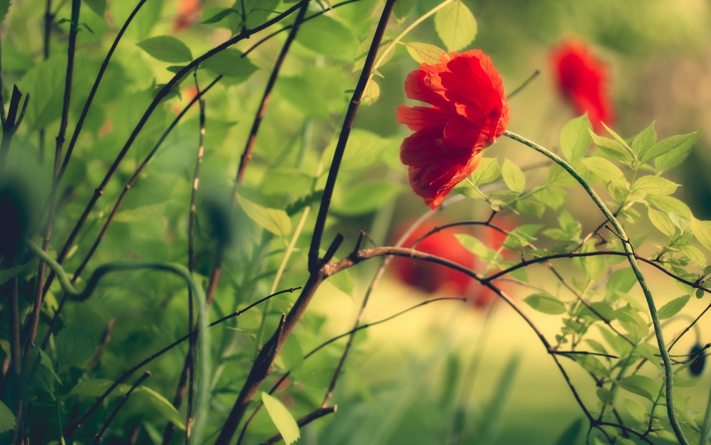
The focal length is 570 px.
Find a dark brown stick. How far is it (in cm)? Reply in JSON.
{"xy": [119, 407], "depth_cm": 34.3}
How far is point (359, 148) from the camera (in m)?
0.460
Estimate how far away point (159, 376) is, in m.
0.562
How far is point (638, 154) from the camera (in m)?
0.347
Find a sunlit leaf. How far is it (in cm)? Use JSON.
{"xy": [167, 49], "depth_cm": 40.3}
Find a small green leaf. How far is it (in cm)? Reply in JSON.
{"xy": [230, 64], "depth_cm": 38.2}
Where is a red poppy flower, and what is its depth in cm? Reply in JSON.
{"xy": [450, 121], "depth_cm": 33.7}
